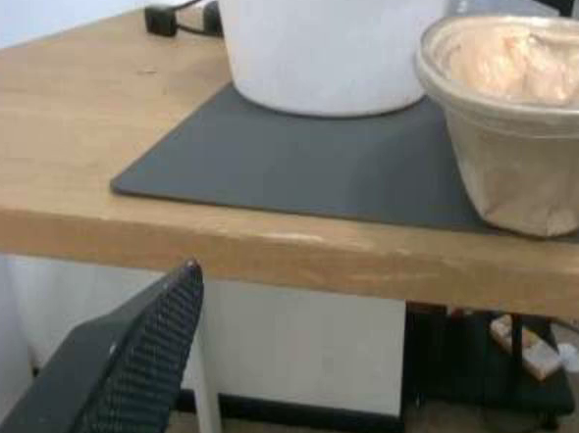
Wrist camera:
> From the camera, how far is the white bowl @ (327,27)? I need it in inches. Tell me briefly.
Its depth is about 14.3 inches.
> depth of point (100,85)
I need it in inches. Tell me briefly.
Depth: 19.8 inches.
> Which is farther out, point (290,276) or point (235,145)? Tell me briefly.
Probably point (235,145).
> How far does point (379,60) sit from the white bowl @ (327,27)? I need it in inches. Tell me briefly.
approx 1.9 inches
> how far away is point (148,206) from the camera in this shot
I need it in inches. Tell me briefly.
11.6 inches, roughly.
> I wonder if point (574,338) is further away from the camera than point (379,60).
yes
